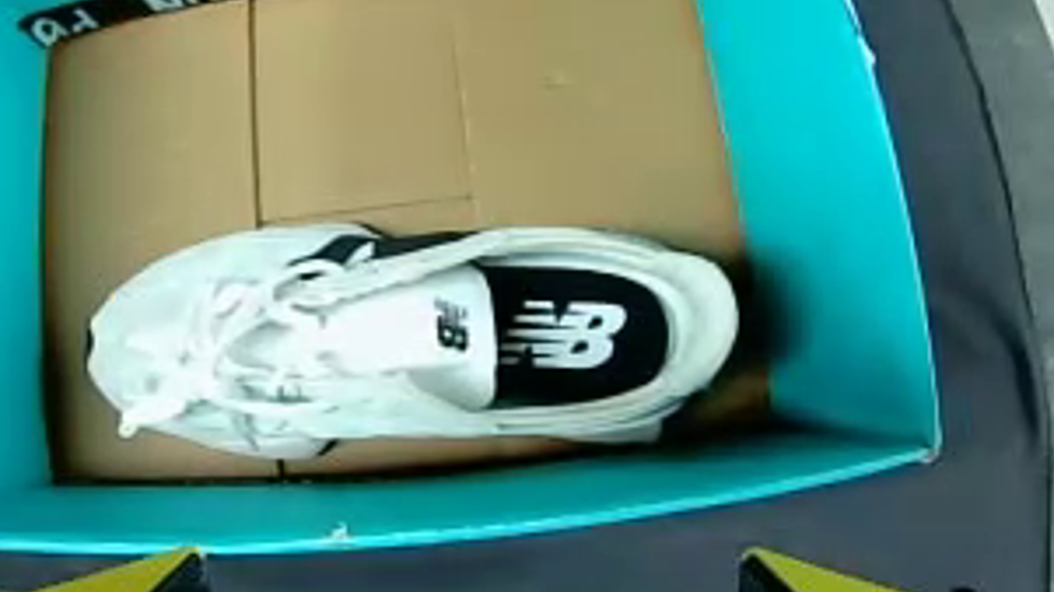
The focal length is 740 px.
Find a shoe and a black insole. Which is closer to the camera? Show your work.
Shoe: at (278, 341), depth ≈ 28.8 cm
Black insole: at (583, 334), depth ≈ 31.8 cm
Depths: 28.8 < 31.8
Closer to the camera: shoe
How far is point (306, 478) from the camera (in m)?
0.357
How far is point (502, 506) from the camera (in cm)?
23.3
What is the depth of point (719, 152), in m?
0.376
